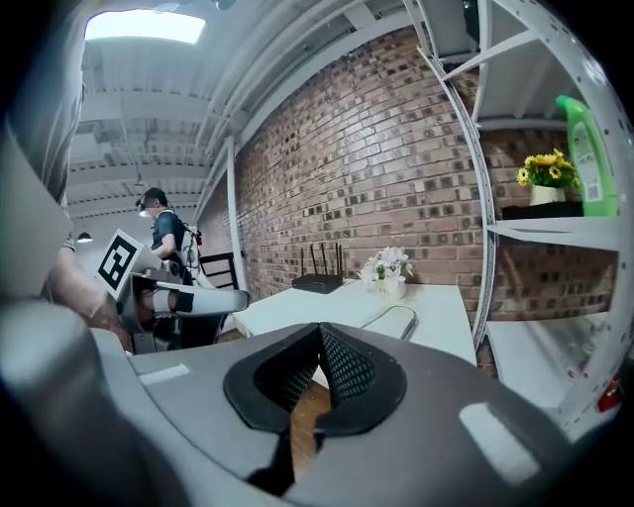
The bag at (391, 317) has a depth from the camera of 14.5 inches.
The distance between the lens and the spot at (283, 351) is 2.5 inches.
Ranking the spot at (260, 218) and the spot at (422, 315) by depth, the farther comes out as the spot at (260, 218).
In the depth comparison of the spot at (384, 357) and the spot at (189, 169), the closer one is the spot at (384, 357).
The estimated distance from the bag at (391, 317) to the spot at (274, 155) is 58.4 inches.
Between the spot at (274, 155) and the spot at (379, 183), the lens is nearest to the spot at (379, 183).
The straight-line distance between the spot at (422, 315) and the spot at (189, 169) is 168.4 inches.
